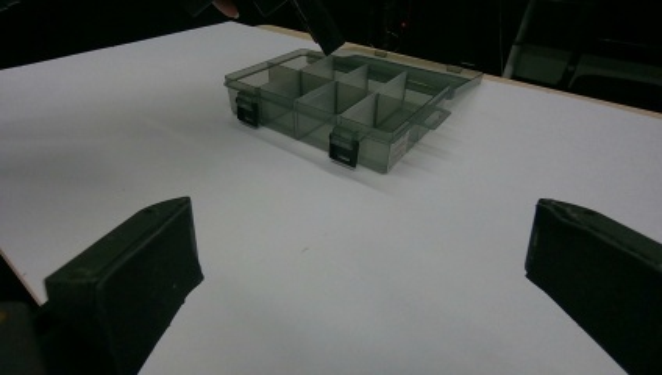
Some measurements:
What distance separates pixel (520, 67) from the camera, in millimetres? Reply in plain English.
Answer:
Looks like 1447 mm.
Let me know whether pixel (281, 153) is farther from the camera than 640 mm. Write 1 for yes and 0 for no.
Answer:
0
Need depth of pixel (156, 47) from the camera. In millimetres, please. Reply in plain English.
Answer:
559 mm.
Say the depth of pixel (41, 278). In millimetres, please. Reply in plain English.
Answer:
199 mm.
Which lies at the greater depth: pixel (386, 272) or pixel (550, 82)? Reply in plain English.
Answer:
Pixel (550, 82) is further away.
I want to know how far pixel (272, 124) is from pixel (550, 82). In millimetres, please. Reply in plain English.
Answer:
Best guess: 1430 mm.
